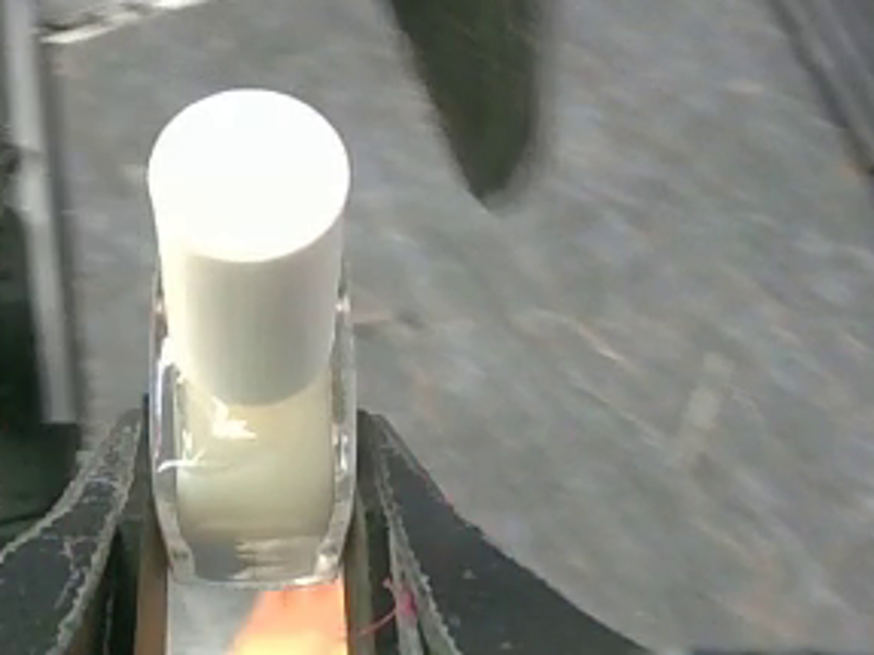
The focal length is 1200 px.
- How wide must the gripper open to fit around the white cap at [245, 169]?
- 1.4 centimeters.
